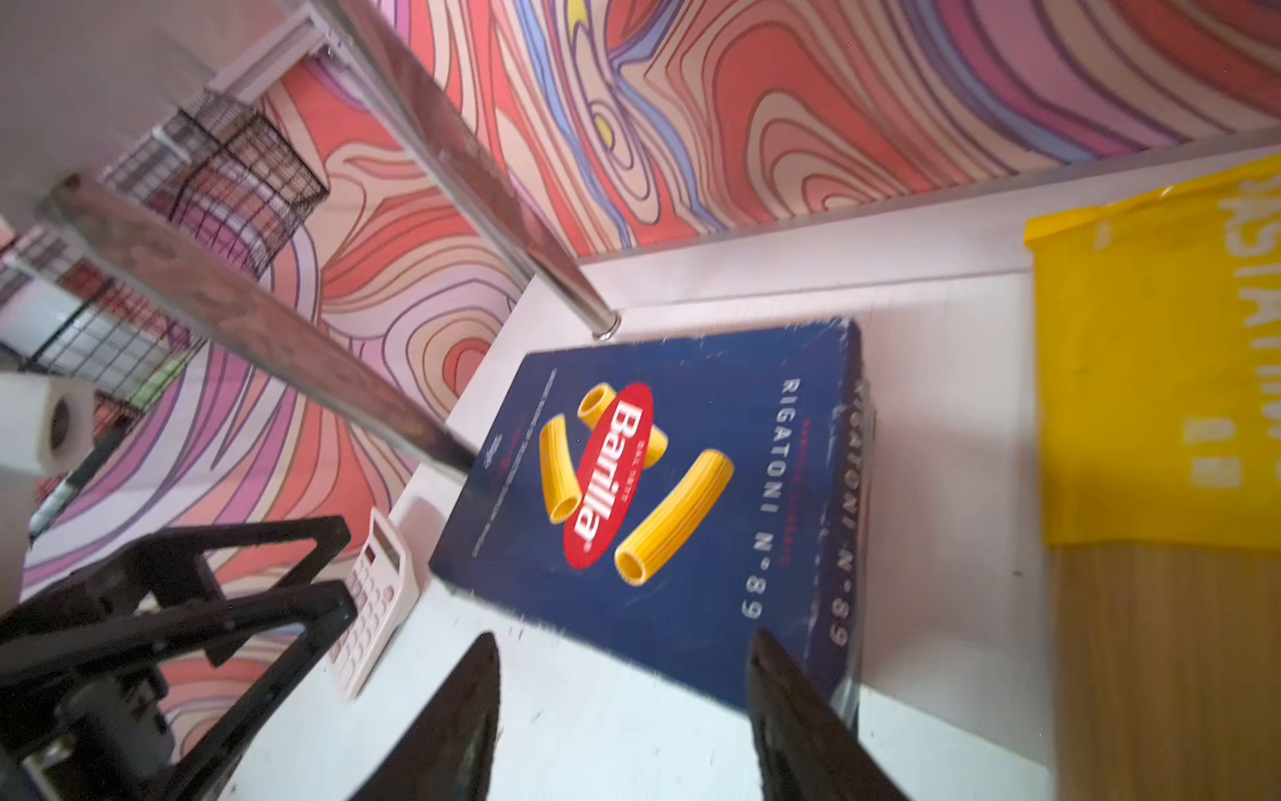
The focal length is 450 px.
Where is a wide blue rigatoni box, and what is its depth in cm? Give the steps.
Pixel: (660, 515)
Endpoints: (642, 665), (660, 341)
Apparent size = sqrt((660 - 642)**2 + (665 - 341)**2) = 324 px
Physical size ~ 13.9 cm
Distance = focal length * physical size / apparent size = 450 * 13.9 / 324 = 19.3 cm
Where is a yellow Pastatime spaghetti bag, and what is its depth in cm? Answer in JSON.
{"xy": [1141, 318], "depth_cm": 16.0}
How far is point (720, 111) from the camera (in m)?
0.423
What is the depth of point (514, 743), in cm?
31.2
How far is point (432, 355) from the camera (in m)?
0.664
